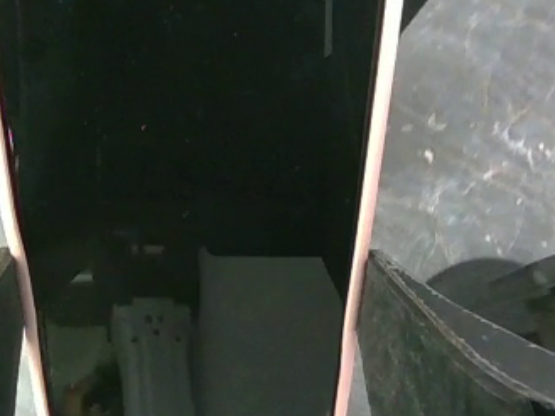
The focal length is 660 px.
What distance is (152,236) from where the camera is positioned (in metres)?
0.133

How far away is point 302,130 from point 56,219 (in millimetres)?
52

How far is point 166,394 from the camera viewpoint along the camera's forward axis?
6.06 inches

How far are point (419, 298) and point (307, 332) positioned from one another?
0.038m

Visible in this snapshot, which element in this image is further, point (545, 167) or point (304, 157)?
point (545, 167)

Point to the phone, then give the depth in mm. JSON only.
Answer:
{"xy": [183, 191], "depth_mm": 129}

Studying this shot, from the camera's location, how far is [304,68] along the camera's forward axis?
119 mm

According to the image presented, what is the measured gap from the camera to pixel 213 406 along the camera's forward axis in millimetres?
156

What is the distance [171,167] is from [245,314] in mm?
39

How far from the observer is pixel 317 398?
15.7cm

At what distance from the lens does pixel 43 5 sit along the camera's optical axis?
109 millimetres

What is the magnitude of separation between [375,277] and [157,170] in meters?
0.048

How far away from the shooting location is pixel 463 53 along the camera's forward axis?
46.7 cm

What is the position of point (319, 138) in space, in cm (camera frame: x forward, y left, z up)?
(12.6, -0.8, 1.3)

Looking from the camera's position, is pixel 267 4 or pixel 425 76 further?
pixel 425 76

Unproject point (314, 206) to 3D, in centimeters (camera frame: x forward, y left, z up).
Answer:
(13.3, -0.7, 0.0)

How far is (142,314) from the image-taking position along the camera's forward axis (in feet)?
0.468

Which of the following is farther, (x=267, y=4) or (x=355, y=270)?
(x=355, y=270)
